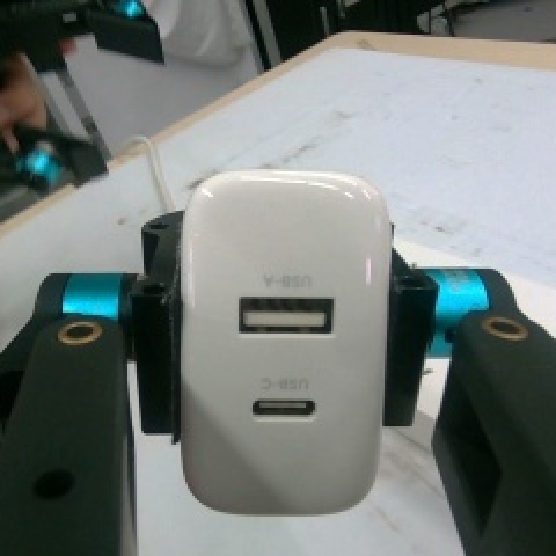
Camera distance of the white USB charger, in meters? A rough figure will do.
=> 0.08
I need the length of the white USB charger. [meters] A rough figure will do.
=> 0.05
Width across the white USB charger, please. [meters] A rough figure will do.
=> 0.03
